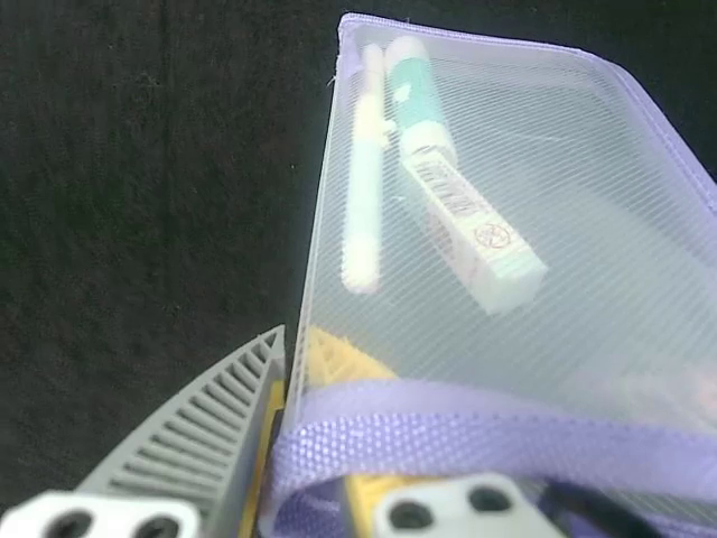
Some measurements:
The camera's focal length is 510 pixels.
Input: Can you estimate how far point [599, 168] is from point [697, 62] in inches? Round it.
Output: 4
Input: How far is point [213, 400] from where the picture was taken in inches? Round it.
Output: 4
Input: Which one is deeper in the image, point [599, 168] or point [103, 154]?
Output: point [103, 154]
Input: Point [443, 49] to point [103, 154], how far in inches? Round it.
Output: 7
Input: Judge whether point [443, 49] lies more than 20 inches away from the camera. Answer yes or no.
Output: No.
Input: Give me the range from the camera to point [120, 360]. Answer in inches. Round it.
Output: 10
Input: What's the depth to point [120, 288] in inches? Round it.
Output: 10
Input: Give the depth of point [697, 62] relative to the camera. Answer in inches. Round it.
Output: 10
